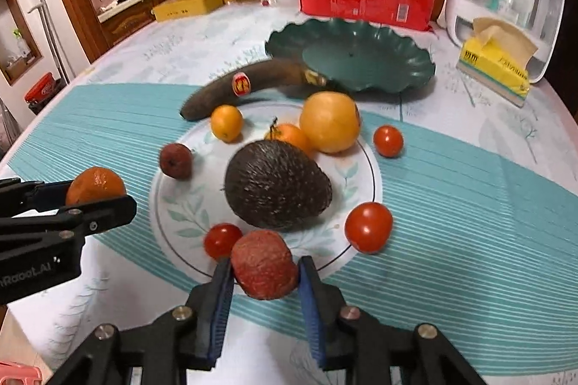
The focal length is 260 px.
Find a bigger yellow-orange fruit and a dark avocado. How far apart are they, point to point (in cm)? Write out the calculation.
Bigger yellow-orange fruit: at (328, 120), depth ≈ 19.6 cm
Dark avocado: at (274, 187), depth ≈ 15.4 cm
Gap in the image plane ≈ 7.1 cm
Depth gap = 19.6 − 15.4 = 4.2 cm
Total distance = √(gap in the image plane² + depth gap²) = √(7.1² + 4.2²) = 8.2 cm
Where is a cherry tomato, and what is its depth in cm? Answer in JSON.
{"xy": [369, 222], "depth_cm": 15.8}
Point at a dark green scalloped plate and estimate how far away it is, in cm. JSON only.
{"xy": [357, 54], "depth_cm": 32.3}
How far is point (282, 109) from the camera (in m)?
0.270
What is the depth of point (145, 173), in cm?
24.0
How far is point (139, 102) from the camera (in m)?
0.320
